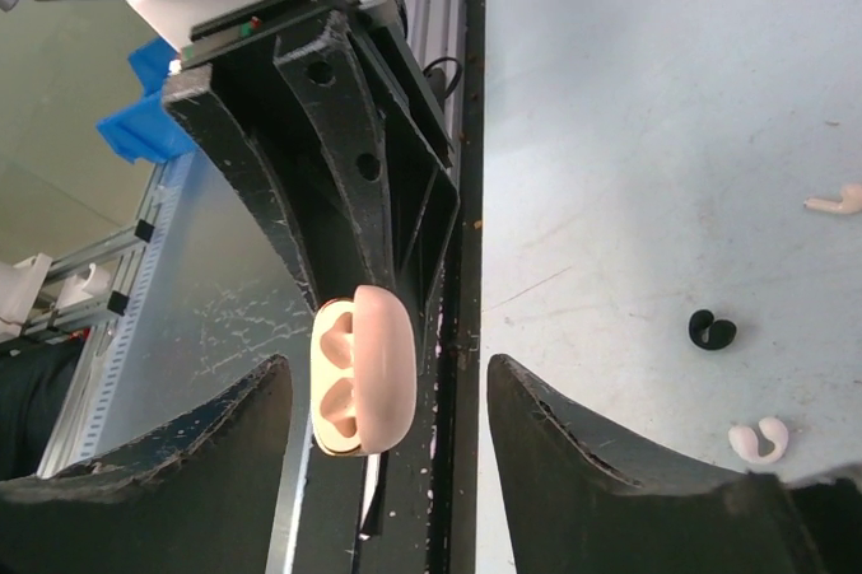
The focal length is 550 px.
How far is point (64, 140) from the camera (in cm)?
158.9
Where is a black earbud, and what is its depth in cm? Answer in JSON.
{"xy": [713, 330], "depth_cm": 32.5}
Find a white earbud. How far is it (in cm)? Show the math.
Position in the image: (744, 438)
Edge pixels: (733, 450), (788, 434)
Size in the image = √((788 − 733)² + (450 − 434)²) = 57 px
Physical size ≈ 2.8 cm
Distance = focal length × physical size ÷ size in the image = 550 × 2.8 ÷ 57 = 27.0 cm
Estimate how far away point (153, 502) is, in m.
0.064
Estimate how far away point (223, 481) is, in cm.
8.9
